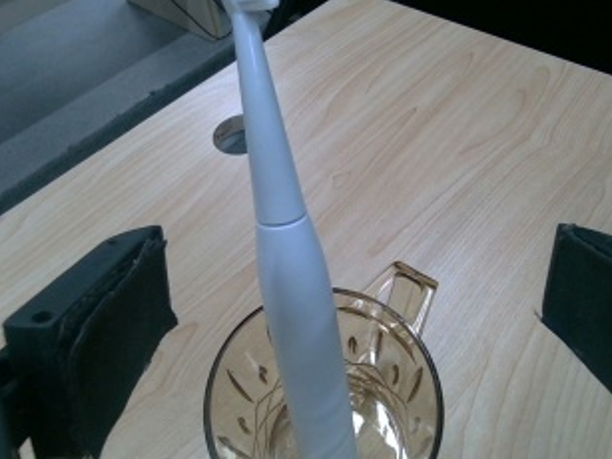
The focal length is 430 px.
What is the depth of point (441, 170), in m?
0.32
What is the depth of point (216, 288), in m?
0.28
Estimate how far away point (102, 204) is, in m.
0.33
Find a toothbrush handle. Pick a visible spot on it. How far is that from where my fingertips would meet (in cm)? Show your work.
Where the fingertips would meet: at (346, 248), depth ≈ 11.4 cm
Toothbrush handle: at (278, 196), depth ≈ 12.4 cm
Forward = object depth - fingertip depth = 12.4 - 11.4 = 1.0 cm
Right of the fingertips ≈ -1.9 cm
Down from the fingertips ≈ -1.4 cm
Distance = √(forward² + right² + down²) = √(1.0² + (-1.9)² + (-1.4)²) = 2.6 cm
